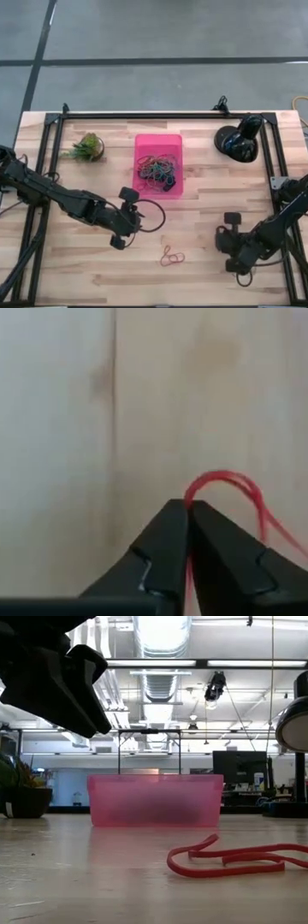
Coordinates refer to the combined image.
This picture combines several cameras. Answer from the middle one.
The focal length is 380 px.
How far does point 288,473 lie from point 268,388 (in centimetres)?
3.0

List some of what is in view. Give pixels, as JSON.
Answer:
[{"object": "thin red rubber band", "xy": [226, 485]}]

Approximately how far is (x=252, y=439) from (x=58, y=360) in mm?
69

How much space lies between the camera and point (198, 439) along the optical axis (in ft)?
0.41

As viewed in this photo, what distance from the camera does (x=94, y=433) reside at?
0.12 metres

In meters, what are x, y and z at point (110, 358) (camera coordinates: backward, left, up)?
(-0.125, 0.014, 0.034)

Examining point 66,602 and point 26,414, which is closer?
point 66,602

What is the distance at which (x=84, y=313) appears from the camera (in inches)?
4.92

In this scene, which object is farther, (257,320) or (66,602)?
(257,320)

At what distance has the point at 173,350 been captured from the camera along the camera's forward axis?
0.13m

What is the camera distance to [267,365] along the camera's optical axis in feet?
0.43

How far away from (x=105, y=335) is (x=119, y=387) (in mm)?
18

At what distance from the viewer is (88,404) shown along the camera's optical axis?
0.12 meters

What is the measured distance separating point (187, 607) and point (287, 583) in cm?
6.3

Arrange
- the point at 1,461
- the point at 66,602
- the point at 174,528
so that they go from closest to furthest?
the point at 66,602 → the point at 174,528 → the point at 1,461

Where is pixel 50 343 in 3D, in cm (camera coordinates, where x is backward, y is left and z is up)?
(-12.3, 3.3, 3.8)

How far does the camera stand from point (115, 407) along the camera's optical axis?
124mm

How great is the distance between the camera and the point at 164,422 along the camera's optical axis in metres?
0.12
